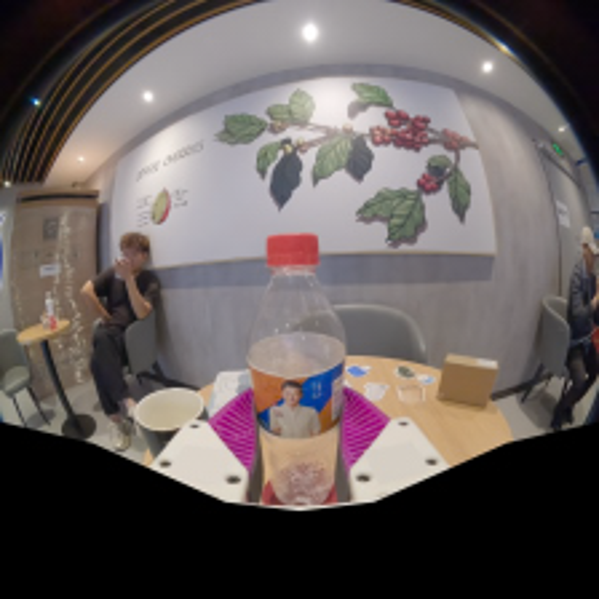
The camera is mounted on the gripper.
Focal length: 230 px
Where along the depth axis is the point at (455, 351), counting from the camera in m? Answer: 1.17 m
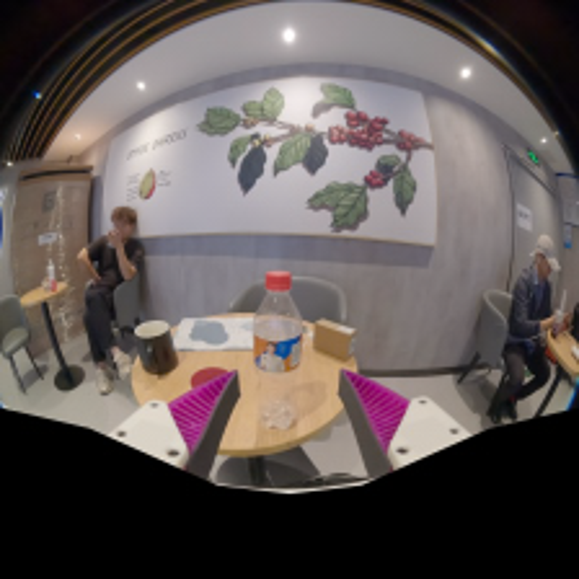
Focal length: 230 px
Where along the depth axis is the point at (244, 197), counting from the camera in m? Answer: 1.38 m
